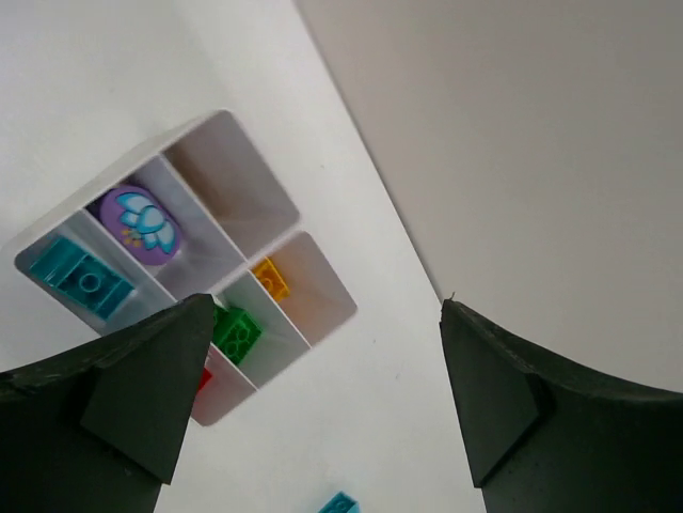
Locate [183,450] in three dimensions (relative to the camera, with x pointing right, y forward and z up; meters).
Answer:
(-0.150, 0.394, -0.180)

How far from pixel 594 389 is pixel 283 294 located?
33.6cm

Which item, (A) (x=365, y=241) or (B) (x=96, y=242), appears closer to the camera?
(B) (x=96, y=242)

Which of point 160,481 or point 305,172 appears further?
point 305,172

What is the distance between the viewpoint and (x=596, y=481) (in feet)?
0.20

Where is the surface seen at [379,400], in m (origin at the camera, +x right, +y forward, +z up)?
(0.054, 0.594, -0.198)

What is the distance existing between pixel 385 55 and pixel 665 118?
25.6 centimetres

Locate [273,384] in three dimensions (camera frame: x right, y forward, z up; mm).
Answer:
(-75, 463, -137)

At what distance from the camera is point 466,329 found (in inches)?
4.64

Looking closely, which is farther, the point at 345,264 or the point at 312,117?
the point at 345,264

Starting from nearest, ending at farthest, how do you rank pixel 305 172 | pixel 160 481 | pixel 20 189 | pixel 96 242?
pixel 160 481 → pixel 96 242 → pixel 20 189 → pixel 305 172

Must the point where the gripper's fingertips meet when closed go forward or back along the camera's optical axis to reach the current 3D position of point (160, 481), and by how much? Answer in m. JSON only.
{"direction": "back", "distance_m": 0.039}

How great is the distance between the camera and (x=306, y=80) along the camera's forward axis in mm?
466

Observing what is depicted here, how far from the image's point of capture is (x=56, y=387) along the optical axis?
0.229 feet

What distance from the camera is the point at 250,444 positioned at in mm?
447

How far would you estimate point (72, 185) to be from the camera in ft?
1.04

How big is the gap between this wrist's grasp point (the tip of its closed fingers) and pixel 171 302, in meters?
0.17

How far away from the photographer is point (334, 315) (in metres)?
0.36

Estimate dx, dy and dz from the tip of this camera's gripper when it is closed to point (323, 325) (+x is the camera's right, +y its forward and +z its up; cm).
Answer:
(-0.9, 21.0, -3.9)

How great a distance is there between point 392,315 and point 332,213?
0.606 feet

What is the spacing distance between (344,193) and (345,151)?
0.05 metres

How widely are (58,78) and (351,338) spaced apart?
0.40 m

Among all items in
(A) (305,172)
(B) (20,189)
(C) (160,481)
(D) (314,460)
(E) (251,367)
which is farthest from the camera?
(D) (314,460)

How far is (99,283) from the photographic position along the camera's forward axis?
28.8 cm

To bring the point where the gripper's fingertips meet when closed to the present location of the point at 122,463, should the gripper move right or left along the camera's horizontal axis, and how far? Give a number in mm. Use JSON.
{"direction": "left", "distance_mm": 42}

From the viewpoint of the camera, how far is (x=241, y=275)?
0.31 metres

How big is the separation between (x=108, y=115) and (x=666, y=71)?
1.400 feet
